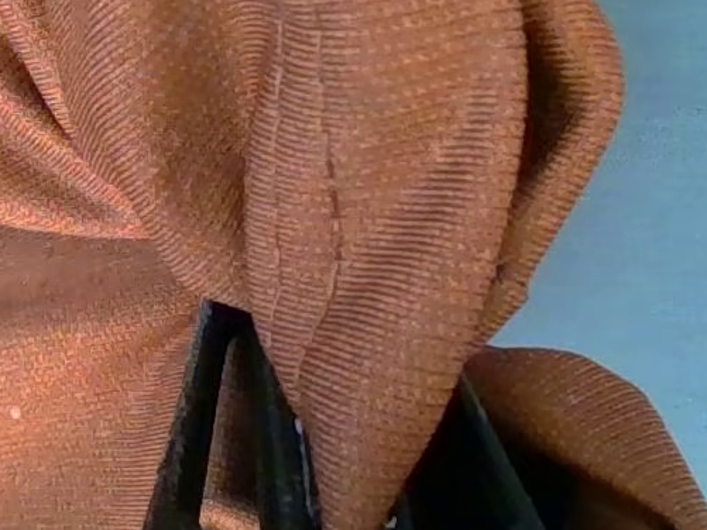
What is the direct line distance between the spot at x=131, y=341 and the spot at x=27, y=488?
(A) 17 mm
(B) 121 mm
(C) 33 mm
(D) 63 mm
(C)

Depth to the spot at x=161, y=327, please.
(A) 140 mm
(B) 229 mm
(A)

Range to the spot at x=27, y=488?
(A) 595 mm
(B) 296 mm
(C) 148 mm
(C)

